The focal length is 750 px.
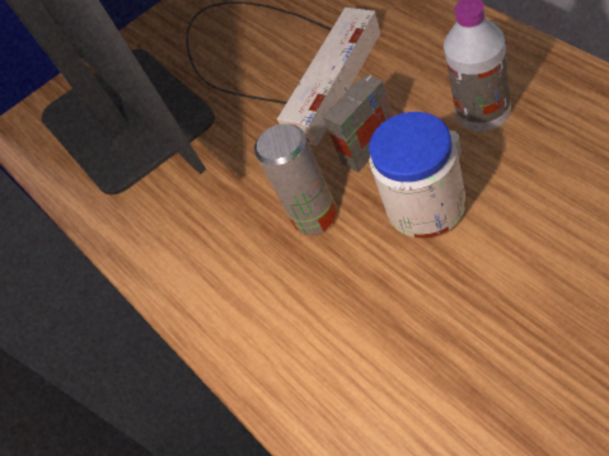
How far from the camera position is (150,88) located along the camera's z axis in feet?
2.183

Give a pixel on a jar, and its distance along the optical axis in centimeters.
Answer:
(417,174), 70.2 centimeters

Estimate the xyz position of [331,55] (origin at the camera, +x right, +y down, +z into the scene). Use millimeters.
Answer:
(33, -217, 932)

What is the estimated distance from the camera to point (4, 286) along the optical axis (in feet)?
7.208

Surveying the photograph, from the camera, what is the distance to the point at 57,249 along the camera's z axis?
2219 mm

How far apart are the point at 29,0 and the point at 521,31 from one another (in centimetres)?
57.3

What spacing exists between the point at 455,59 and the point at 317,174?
0.191 m

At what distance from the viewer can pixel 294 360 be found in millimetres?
757

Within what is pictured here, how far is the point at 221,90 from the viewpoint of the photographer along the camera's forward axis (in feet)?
3.302

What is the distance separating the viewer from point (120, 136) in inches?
39.28

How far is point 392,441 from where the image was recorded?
682 mm

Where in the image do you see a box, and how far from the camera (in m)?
(357, 120), 0.818 m

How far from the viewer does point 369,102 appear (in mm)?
819

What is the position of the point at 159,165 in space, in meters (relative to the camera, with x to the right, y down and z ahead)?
(-0.178, -0.078, 0.961)

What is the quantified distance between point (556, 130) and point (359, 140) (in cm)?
22.5

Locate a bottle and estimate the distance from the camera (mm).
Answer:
(477,69), 768 mm
